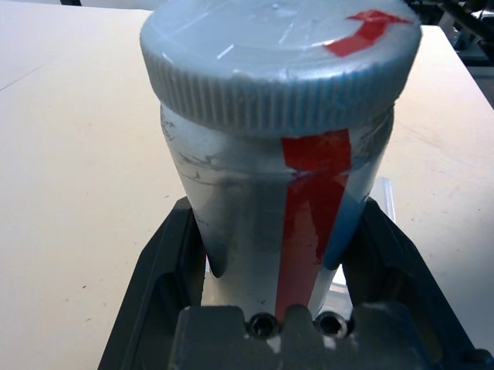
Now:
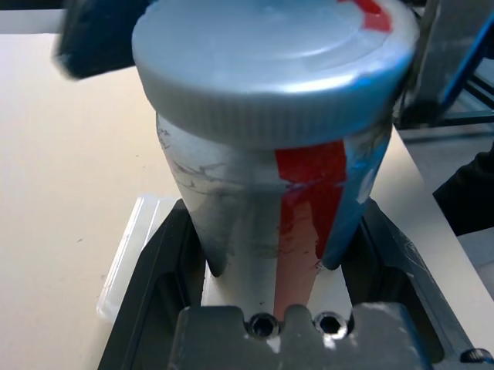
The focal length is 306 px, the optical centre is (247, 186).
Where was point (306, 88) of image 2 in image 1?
moved
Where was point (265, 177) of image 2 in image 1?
moved
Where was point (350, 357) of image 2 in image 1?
on the gripper
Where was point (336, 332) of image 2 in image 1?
on the gripper
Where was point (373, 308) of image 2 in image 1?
on the gripper
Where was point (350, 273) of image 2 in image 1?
on the gripper
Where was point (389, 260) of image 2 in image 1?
on the gripper
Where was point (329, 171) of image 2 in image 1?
on the gripper
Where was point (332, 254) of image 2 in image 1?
on the gripper
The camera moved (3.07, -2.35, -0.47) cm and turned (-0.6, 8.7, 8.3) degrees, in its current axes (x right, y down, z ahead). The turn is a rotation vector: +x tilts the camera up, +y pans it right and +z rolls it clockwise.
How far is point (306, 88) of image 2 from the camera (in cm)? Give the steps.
In image 1: it moved, so can't triangulate
Depth: about 5.2 cm
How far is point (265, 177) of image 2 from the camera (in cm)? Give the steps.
In image 1: it moved, so can't triangulate
Depth: about 6.3 cm
